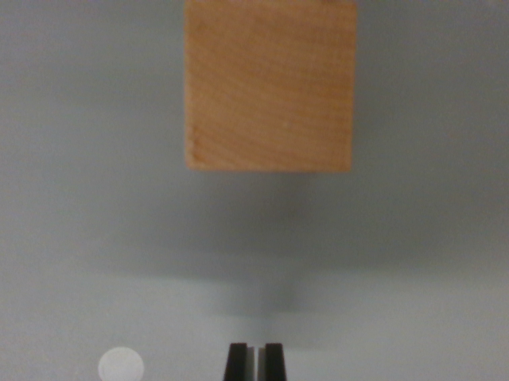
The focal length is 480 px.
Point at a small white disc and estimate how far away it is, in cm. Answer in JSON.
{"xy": [120, 365], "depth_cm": 17.0}
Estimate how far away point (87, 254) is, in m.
0.167
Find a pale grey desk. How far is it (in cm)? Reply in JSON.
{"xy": [88, 199], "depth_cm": 16.6}
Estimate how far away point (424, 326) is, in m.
0.176
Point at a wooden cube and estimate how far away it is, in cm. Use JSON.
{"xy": [270, 83], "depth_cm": 12.4}
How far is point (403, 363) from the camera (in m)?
0.176
